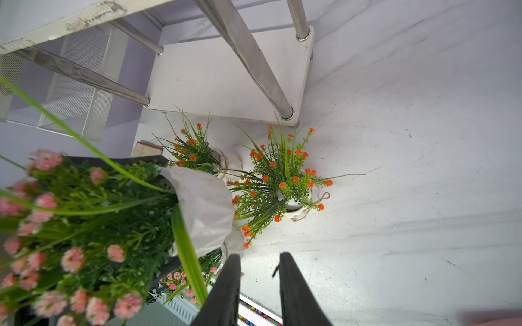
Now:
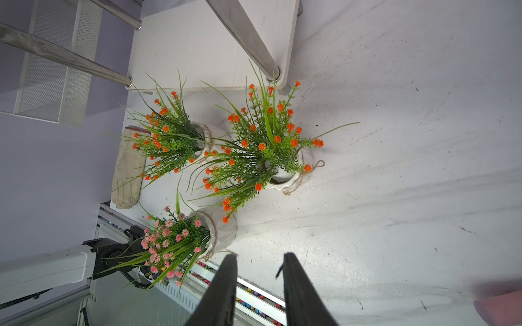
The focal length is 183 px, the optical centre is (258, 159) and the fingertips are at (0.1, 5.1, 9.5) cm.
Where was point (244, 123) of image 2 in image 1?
[264, 160]
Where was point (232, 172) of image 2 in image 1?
[252, 202]
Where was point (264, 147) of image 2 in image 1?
[285, 186]
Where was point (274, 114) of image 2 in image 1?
[292, 156]
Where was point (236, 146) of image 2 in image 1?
[254, 177]
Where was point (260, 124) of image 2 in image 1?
[276, 160]
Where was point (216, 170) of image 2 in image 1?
[238, 200]
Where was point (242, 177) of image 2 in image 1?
[259, 205]
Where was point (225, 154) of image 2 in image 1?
[244, 184]
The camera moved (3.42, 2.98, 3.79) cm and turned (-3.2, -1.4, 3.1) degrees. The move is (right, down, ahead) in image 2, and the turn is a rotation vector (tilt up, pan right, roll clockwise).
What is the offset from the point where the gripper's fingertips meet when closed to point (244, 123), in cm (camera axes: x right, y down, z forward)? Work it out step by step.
Same point in image 1: (264, 160)
Lens distortion: small, but non-square pixels can throw off triangulation
Depth by eye: about 24.6 cm
Right of the camera: about -1.9 cm
Down from the camera: about -4.5 cm
From the fingertips = (right, down, depth) - fingertips = (-1.9, -4.5, 24.6) - (0.1, 5.1, 9.5) = (-2.0, -9.6, 15.1) cm
Between the fingers? no
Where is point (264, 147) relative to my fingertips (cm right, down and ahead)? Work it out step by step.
Same point in image 1: (285, 186)
Lens distortion: small, but non-square pixels can throw off triangulation
Depth by eye: about 20.3 cm
Right of the camera = (x - centre x) * depth / focal length = (264 - 258) * 20.3 / 183 = 0.7 cm
Down from the camera = (y - centre y) * depth / focal length = (147 - 159) * 20.3 / 183 = -1.3 cm
From the fingertips = (right, down, depth) - fingertips = (0.7, -1.3, 20.3) - (0.1, 5.1, 9.5) = (0.6, -6.4, 10.8) cm
Between the fingers? no
